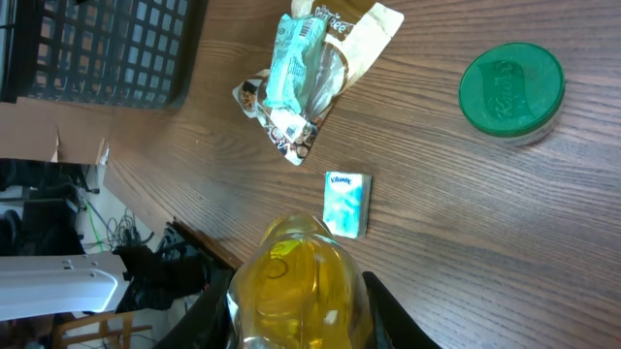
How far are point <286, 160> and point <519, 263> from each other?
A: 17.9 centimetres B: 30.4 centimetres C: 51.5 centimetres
B: 30.4 centimetres

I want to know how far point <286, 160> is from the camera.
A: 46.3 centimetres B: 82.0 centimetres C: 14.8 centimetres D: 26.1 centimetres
A: 46.3 centimetres

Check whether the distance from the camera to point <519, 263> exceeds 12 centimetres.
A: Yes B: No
A: Yes

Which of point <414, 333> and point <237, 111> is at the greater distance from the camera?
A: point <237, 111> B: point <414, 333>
A: point <237, 111>

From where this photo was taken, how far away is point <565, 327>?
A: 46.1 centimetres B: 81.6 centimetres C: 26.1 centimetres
C: 26.1 centimetres

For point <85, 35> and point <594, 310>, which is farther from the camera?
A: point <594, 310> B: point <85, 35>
B: point <85, 35>

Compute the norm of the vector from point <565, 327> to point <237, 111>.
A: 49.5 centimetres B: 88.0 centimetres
A: 49.5 centimetres

